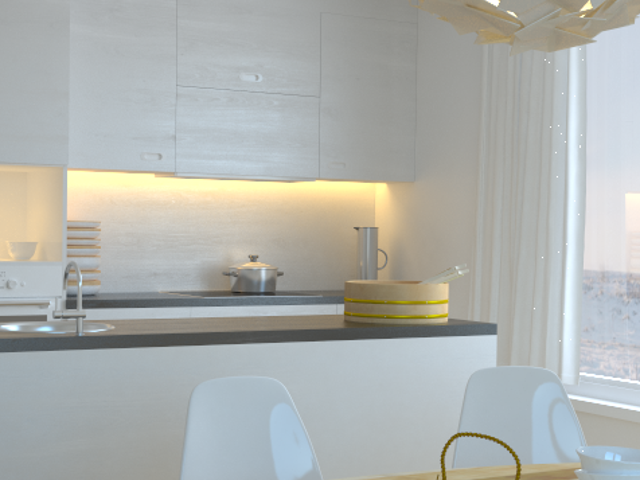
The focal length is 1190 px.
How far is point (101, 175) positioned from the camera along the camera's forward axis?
235 inches

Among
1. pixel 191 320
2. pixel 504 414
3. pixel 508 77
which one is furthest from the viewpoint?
pixel 508 77

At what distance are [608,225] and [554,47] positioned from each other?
10.8 feet

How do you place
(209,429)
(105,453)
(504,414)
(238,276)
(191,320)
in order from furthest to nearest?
(238,276)
(191,320)
(105,453)
(504,414)
(209,429)

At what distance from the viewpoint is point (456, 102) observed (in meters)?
6.14

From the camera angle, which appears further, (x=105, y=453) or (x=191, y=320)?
(x=191, y=320)

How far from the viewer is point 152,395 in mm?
3551

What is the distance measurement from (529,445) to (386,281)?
1361 millimetres

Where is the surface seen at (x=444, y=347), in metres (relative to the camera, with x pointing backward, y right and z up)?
(-4.09, 0.43, -0.37)

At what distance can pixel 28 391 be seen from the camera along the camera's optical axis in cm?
336

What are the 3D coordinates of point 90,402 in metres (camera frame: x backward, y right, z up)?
(-3.45, -0.67, -0.48)

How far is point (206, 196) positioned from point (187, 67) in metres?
0.78

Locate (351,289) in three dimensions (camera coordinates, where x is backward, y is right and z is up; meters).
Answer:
(-4.23, 0.11, -0.18)

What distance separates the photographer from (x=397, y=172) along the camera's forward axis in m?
6.39

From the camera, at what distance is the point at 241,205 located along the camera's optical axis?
6.36 metres

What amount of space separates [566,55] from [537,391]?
8.18ft

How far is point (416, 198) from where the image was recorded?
6.44 metres

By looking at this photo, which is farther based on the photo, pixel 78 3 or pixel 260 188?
pixel 260 188

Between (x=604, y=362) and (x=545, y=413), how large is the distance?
2167 millimetres

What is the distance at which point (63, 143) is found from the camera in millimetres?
5257

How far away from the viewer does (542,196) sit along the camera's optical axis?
541 centimetres

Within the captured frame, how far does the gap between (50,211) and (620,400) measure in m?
2.68

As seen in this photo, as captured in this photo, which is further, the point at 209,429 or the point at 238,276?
the point at 238,276
